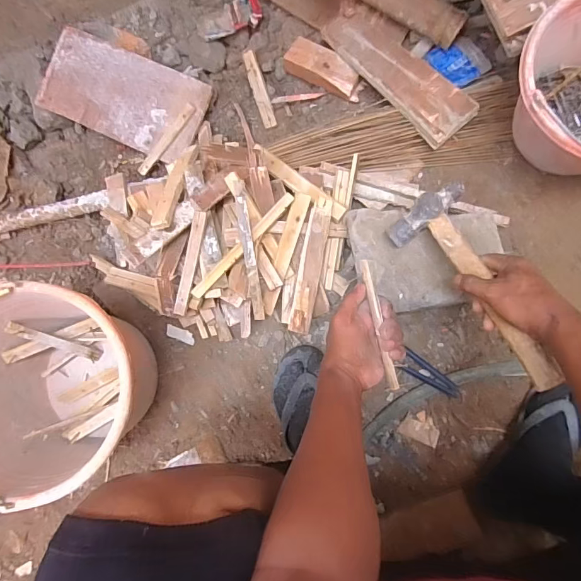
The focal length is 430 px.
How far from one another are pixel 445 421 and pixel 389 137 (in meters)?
0.494

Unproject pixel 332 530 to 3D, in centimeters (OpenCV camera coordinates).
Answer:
(3.3, 19.0, 33.7)

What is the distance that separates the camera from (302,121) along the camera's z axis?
80.5 centimetres

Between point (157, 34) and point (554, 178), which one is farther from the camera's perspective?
point (157, 34)

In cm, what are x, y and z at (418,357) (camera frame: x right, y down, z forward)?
(21.4, 11.3, 71.6)

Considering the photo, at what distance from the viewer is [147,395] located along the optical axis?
2.504 feet

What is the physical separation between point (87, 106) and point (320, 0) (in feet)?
1.594

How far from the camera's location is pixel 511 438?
68.1cm

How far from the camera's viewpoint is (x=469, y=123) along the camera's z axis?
0.723 m

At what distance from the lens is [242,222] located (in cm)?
62.8

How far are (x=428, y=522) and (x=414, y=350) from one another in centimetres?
27.6

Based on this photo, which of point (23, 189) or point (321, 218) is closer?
point (321, 218)

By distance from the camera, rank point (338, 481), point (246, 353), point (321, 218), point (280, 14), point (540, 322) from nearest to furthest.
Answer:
1. point (338, 481)
2. point (540, 322)
3. point (321, 218)
4. point (246, 353)
5. point (280, 14)

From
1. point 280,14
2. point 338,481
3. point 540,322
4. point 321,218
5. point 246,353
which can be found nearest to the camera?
point 338,481

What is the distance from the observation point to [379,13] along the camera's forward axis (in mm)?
791

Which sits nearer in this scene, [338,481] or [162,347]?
[338,481]

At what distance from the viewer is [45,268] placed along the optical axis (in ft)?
2.804

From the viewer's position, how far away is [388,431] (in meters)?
0.721

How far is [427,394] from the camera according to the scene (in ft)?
2.360

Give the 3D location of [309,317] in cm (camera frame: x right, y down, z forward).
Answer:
(3.0, 4.2, 66.2)

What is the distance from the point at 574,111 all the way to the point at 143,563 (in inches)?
32.12

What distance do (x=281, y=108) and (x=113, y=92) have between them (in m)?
0.326

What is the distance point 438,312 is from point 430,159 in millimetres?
263
